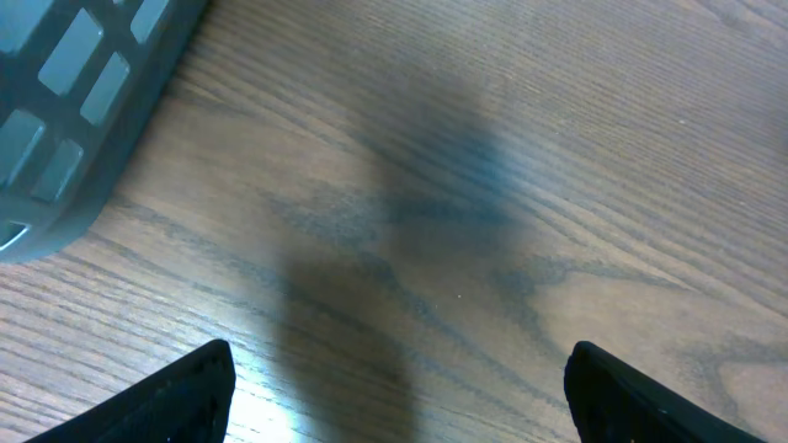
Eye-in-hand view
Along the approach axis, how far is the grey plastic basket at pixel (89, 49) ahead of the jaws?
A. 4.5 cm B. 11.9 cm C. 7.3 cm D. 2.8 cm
C
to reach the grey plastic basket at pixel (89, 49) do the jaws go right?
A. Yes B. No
B
